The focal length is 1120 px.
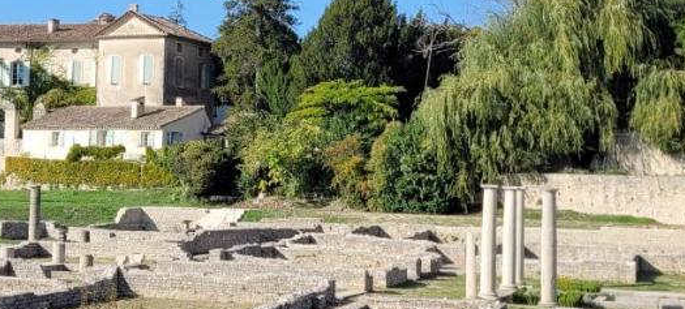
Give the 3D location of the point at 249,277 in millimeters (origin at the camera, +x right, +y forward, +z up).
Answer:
(-1953, 23483, -2569)

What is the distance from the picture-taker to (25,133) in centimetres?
5524

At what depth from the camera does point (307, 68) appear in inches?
2040

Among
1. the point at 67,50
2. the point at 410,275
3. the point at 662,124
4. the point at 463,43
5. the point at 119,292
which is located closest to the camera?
the point at 119,292

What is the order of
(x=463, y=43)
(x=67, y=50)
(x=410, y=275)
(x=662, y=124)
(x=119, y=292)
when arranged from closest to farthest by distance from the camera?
(x=119, y=292) → (x=410, y=275) → (x=662, y=124) → (x=463, y=43) → (x=67, y=50)

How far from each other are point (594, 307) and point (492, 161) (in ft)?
56.2

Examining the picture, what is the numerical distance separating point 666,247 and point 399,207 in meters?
9.97

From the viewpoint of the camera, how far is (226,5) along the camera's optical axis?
62956 mm

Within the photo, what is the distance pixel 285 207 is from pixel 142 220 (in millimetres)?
5458

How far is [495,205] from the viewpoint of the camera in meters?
24.7

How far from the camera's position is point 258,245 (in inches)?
1256

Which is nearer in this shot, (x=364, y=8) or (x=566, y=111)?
(x=566, y=111)

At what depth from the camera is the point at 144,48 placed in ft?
199

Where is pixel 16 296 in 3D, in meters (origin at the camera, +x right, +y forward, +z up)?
(-6.10, 20.63, -2.66)

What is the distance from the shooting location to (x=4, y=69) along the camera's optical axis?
63.6 m

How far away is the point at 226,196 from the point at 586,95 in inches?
597

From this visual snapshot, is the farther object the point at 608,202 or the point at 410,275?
the point at 608,202

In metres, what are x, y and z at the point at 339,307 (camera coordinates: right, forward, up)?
(-0.06, 20.68, -2.80)

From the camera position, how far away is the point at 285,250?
3216 centimetres

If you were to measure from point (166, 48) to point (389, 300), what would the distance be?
4157 cm

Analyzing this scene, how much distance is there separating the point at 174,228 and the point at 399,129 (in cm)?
914

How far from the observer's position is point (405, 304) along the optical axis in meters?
21.0

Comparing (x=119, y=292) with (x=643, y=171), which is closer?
(x=119, y=292)
